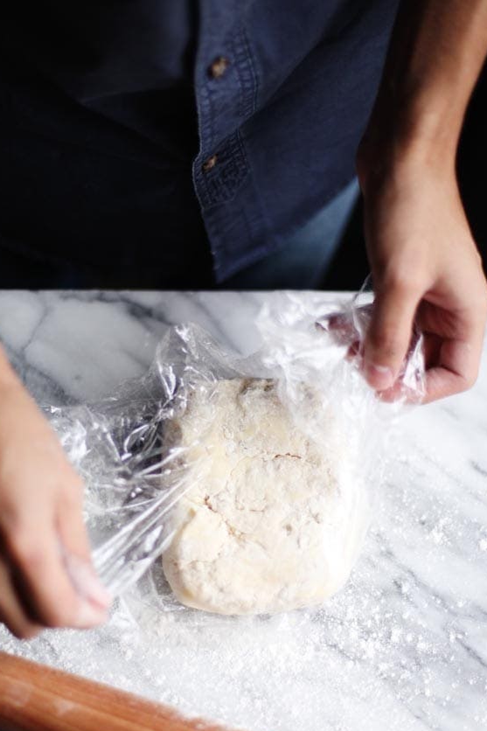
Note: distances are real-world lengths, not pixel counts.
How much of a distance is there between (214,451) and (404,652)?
262 millimetres

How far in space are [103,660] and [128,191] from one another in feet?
1.57

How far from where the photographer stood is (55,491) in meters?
0.56

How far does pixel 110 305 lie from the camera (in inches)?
37.5

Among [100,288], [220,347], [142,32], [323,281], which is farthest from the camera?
[323,281]

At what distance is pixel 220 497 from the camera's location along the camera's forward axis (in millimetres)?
780

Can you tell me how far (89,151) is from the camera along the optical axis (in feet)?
2.98

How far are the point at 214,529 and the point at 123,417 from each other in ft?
0.47

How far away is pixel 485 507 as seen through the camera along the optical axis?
0.91 metres

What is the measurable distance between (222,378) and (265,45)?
30cm

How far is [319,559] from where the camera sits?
76 cm

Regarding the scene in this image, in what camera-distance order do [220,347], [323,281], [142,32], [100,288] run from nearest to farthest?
1. [142,32]
2. [220,347]
3. [100,288]
4. [323,281]

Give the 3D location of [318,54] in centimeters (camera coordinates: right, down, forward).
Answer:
(7, -30, 89)

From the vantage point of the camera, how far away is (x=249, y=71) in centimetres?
78

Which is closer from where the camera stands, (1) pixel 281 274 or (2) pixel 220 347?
(2) pixel 220 347

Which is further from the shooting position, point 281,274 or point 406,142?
point 281,274

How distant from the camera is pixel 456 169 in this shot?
1.54 metres

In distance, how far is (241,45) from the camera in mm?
749

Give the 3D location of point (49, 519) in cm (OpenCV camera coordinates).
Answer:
(-12, 10, 56)

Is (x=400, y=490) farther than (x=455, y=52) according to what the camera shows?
Yes

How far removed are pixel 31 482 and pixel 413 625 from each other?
44 cm

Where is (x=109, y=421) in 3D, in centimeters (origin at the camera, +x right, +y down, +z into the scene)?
(-12, 5, 83)

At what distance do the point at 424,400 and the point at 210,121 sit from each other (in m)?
0.32
